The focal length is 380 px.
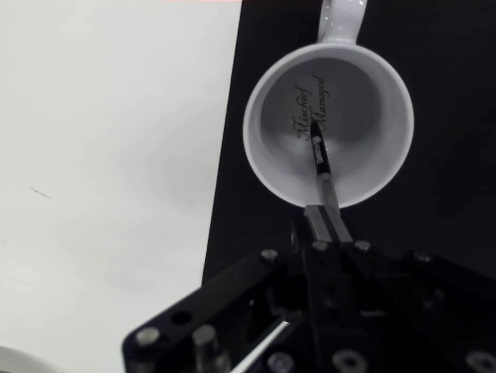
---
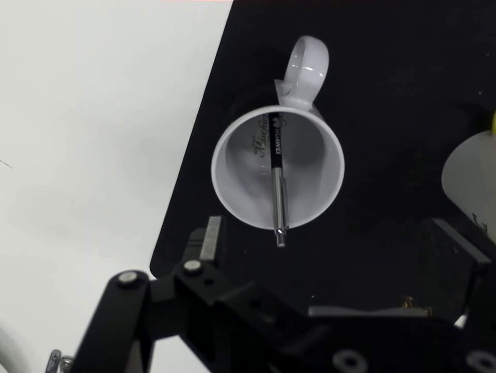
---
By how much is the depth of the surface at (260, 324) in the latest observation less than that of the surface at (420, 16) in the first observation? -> 18.0 centimeters
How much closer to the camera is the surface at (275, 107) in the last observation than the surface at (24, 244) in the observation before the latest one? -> 15.3 centimeters
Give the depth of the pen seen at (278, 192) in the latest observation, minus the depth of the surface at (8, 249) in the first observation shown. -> -11.9 centimeters
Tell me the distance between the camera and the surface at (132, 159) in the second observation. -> Approx. 36.5 centimeters
